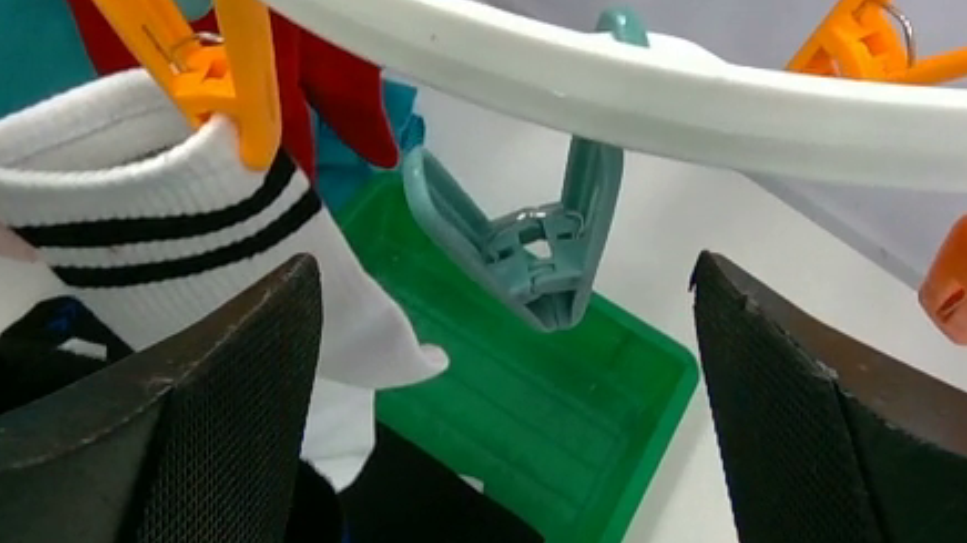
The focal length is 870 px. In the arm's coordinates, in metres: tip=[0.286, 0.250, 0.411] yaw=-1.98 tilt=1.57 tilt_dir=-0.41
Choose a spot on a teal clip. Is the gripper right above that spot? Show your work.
Teal clip: at (546, 284)
Going straight down, the gripper lands at: (504, 280)
Offset right in the picture ≈ 0.008 m
Offset up in the picture ≈ 0.000 m
Picture right, in the arm's axes = (cos(yaw), sin(yaw)) = (cos(-1.98), sin(-1.98)) = (-0.398, -0.917)
Picture up, in the arm's axes = (-sin(yaw), cos(yaw)) = (0.917, -0.398)
Move = offset right × picture right + offset up × picture up = 0.008 × (-0.398, -0.917) + 0.000 × (0.917, -0.398) = (-0.003, -0.007) m
Target = tip + move = (0.286, 0.250) + (-0.003, -0.007) = (0.283, 0.243) m
Length of the move = √((-0.003)² + (-0.007)²) = 0.008 m
Lined up (within 0.02 m)? 0.008 < 0.02, so yes
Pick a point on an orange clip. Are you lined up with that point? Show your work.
Orange clip: at (857, 45)
Going straight down, the gripper lands at: (504, 280)
Offset right in the picture ≈ 0.067 m
Offset up in the picture ≈ 0.047 m
Picture right, in the arm's axes = (cos(yaw), sin(yaw)) = (cos(-1.98), sin(-1.98)) = (-0.398, -0.917)
Picture up, in the arm's axes = (-sin(yaw), cos(yaw)) = (0.917, -0.398)
Move = offset right × picture right + offset up × picture up = 0.067 × (-0.398, -0.917) + 0.047 × (0.917, -0.398) = (0.016, -0.080) m
Target = tip + move = (0.286, 0.250) + (0.016, -0.080) = (0.302, 0.170) m
Length of the move = √(0.016² + (-0.080)²) = 0.082 m
Lined up (within 0.02 m)? 0.082 ≥ 0.02, so no
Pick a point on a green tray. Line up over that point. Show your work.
Green tray: at (560, 422)
Going straight down, the gripper lands at: (504, 280)
Offset right in the picture ≈ 0.119 m
Offset up in the picture ≈ 0.156 m (as if seen from straight overhead; perspective puts the point's pixel below the landing spot)
Picture right, in the arm's axes = (cos(yaw), sin(yaw)) = (cos(-1.98), sin(-1.98)) = (-0.398, -0.917)
Picture up, in the arm's axes = (-sin(yaw), cos(yaw)) = (0.917, -0.398)
Move = offset right × picture right + offset up × picture up = 0.119 × (-0.398, -0.917) + 0.156 × (0.917, -0.398) = (0.096, -0.171) m
Target = tip + move = (0.286, 0.250) + (0.096, -0.171) = (0.382, 0.079) m
Length of the move = √(0.096² + (-0.171)²) = 0.196 m
Lined up already (within 0.02 m)? 0.196 ≥ 0.02, so no
